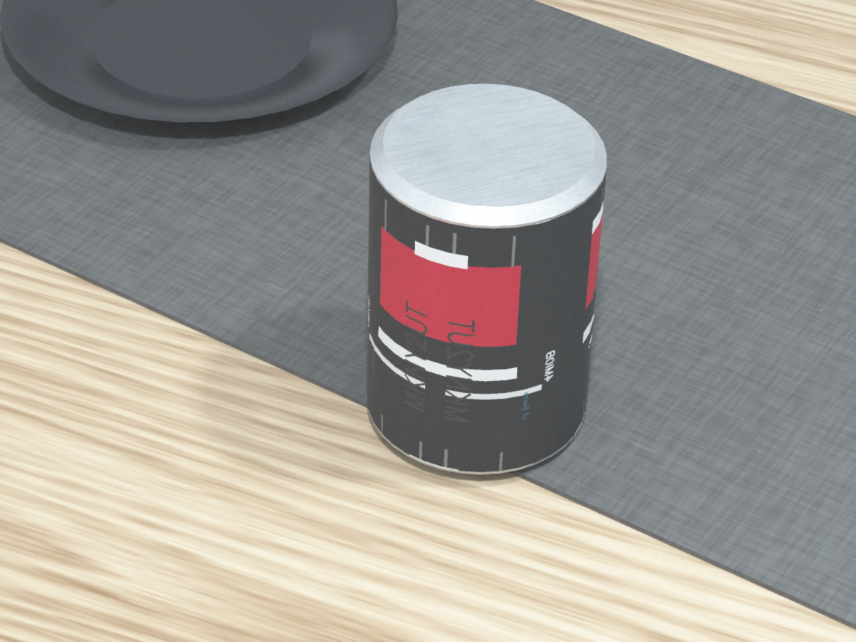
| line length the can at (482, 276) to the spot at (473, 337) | 2.5 cm |
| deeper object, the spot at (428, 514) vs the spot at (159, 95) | the spot at (159, 95) |
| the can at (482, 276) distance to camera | 74.6 cm |
